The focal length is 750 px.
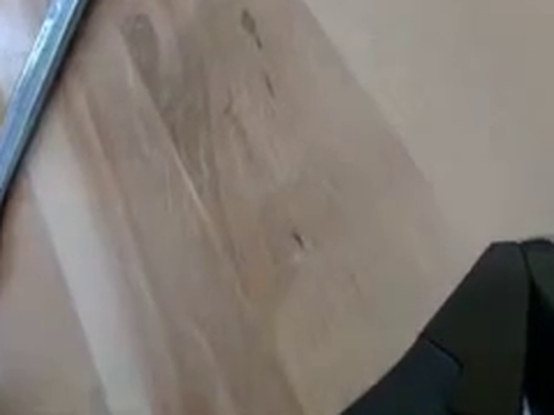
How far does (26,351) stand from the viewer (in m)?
0.201

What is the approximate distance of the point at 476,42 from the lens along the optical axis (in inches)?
4.94

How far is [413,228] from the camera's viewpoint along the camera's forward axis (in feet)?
0.431

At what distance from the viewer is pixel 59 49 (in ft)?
0.665

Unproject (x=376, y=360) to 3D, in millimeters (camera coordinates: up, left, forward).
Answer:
(-27, -18, 134)

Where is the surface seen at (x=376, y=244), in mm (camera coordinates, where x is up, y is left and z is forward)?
(-7, -18, 136)

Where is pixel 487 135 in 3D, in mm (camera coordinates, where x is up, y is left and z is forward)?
(12, -36, 123)

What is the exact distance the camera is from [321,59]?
147 mm

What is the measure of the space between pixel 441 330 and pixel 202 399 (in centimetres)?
9.4

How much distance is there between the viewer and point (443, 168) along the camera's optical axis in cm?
12.8

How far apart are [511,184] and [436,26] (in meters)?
0.032

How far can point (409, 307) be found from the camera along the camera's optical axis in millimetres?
131

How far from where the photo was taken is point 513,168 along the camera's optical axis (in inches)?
4.70

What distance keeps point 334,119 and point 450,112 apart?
25mm

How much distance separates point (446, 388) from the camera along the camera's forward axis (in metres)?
0.063

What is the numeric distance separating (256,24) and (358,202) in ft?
0.148
